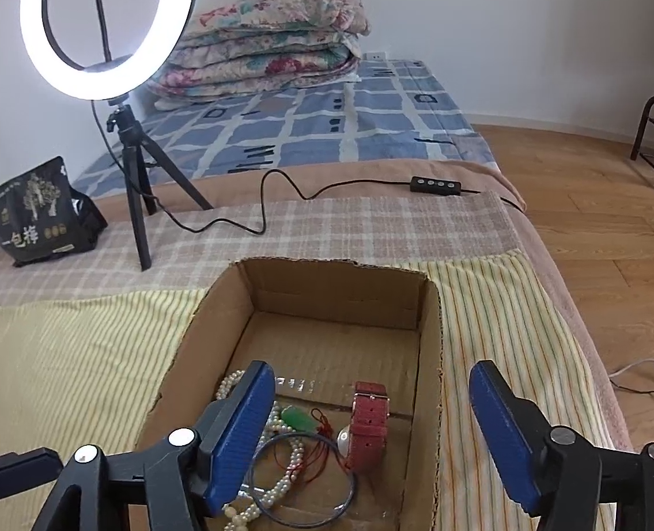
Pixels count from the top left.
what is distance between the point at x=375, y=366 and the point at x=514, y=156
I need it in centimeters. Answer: around 127.7 centimeters
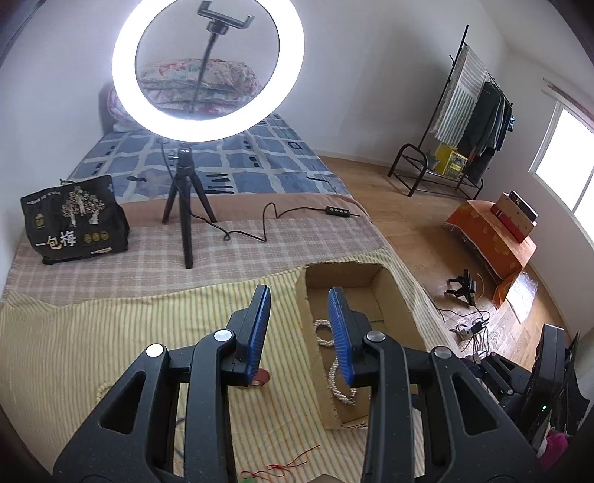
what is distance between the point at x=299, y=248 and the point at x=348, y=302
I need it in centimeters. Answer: around 15.5 centimeters
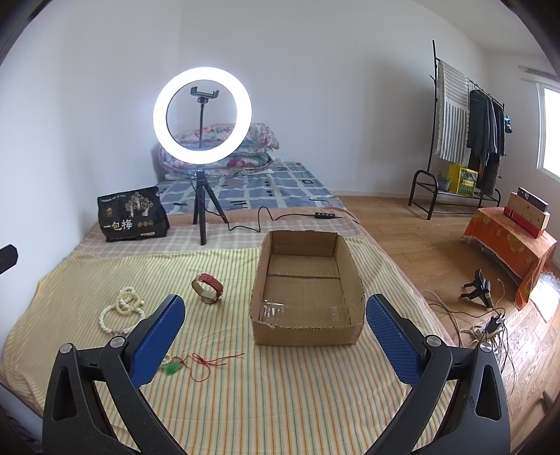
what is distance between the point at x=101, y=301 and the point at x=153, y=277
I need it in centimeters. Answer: around 14.1 centimeters
